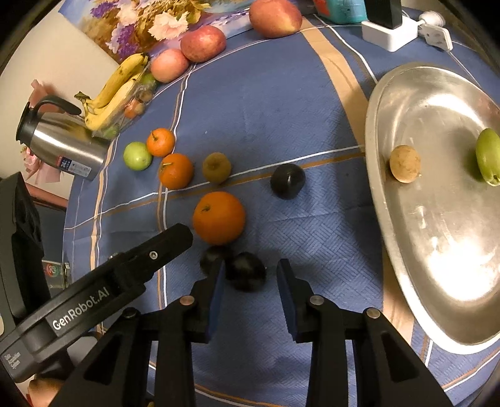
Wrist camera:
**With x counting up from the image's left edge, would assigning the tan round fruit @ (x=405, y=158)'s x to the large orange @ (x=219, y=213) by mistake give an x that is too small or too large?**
Too large

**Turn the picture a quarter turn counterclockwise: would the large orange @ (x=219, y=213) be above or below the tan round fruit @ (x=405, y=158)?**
Below

